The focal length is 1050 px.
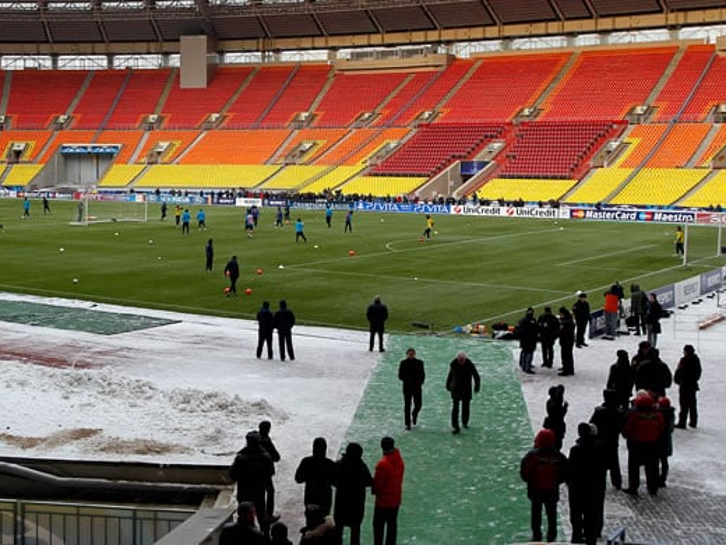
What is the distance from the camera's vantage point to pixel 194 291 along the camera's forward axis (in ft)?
100

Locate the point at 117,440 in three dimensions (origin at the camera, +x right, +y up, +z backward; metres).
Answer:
(-3.50, -2.40, -14.86)

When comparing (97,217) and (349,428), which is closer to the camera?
(349,428)

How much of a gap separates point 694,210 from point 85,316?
42454 mm

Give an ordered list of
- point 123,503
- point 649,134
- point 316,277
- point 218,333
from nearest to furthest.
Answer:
point 123,503, point 218,333, point 316,277, point 649,134

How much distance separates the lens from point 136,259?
38.7 m

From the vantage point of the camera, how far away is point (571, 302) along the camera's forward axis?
95.0 ft

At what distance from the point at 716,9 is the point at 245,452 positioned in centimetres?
7795

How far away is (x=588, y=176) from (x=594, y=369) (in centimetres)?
5223

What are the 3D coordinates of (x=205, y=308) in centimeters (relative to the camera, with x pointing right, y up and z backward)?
(-418, -95, -2779)

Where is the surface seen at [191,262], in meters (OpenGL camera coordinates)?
(-6.20, 0.38, -37.81)

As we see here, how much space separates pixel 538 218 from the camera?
202ft

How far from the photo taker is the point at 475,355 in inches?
849

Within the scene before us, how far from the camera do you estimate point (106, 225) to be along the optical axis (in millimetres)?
54102

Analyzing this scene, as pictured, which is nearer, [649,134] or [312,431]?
[312,431]

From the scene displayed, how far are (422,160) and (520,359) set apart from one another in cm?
5877

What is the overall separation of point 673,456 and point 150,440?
7.34 m

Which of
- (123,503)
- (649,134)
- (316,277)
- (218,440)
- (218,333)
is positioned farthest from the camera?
(649,134)

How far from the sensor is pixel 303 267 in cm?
3623

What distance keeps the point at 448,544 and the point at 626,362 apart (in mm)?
5439

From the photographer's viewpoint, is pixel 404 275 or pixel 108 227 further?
pixel 108 227

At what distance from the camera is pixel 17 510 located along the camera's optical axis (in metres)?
10.6

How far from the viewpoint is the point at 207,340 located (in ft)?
76.2
